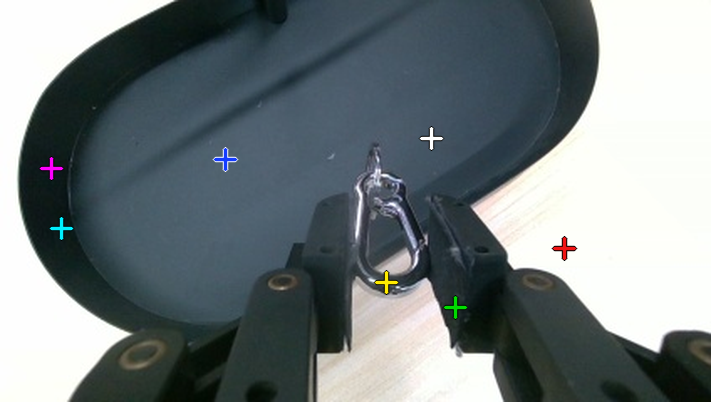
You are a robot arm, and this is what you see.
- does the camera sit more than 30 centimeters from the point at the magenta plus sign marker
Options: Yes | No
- No
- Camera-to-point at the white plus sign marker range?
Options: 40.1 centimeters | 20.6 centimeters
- 20.6 centimeters
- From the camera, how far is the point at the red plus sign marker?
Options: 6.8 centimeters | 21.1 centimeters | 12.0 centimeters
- 21.1 centimeters
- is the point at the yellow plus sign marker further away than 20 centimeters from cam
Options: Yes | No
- No
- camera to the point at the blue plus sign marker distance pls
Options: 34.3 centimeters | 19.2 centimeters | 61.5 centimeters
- 19.2 centimeters
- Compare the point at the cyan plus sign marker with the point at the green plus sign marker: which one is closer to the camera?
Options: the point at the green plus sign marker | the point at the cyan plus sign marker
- the point at the green plus sign marker
